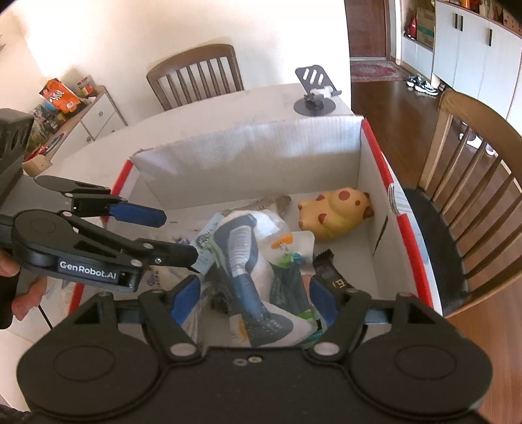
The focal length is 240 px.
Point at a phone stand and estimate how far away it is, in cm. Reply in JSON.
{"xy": [314, 97], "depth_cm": 36.8}
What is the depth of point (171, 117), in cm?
53.6
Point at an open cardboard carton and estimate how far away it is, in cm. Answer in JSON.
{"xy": [247, 162], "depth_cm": 27.3}
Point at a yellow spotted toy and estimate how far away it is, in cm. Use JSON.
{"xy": [336, 212], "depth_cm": 22.4}
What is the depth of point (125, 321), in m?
0.076
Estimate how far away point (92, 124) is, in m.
0.915
